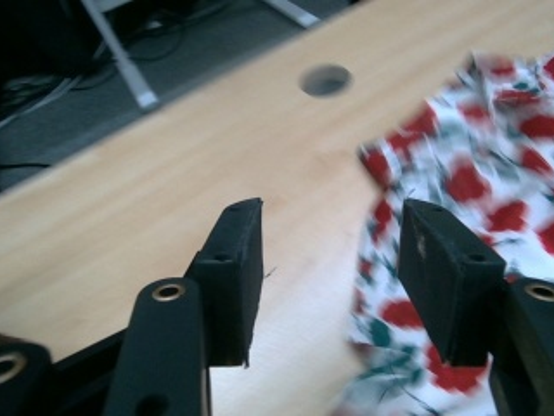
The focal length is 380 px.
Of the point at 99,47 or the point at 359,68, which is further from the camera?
the point at 99,47

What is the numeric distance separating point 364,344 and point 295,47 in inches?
12.38

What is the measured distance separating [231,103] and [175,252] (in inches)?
6.45

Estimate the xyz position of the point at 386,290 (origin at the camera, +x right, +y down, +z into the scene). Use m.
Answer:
(0.069, 0.051, 0.231)

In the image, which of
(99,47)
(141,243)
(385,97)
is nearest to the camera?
(141,243)

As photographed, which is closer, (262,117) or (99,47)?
(262,117)

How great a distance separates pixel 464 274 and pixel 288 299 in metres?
0.183

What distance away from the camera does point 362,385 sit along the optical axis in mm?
203

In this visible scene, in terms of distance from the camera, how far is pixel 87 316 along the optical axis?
265 millimetres

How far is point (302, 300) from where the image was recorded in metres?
0.239

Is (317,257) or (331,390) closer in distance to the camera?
(331,390)

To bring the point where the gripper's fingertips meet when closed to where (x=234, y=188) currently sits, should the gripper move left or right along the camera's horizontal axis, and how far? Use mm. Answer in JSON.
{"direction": "left", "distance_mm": 49}

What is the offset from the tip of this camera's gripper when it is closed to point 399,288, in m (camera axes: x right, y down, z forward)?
(0.061, 0.042, 0.117)

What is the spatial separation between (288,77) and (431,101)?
142mm

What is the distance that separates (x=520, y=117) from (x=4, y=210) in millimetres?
444

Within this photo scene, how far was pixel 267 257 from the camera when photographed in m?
0.262

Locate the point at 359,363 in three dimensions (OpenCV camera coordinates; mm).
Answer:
(47, 88, 210)

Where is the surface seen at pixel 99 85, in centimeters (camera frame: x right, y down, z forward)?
(-74.2, -51.2, 160.7)

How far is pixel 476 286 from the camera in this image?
6.7 cm

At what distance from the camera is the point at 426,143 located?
286 millimetres

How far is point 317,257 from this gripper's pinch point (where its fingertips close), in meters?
0.144

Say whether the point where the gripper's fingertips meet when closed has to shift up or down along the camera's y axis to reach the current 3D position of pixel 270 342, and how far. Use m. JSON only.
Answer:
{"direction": "down", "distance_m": 0.074}

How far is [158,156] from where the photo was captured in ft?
1.131

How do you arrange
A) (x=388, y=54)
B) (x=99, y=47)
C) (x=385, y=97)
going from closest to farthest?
(x=385, y=97) < (x=388, y=54) < (x=99, y=47)

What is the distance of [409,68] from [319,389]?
0.288 m

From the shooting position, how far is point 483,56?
33.3cm

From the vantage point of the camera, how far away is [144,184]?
0.328 meters
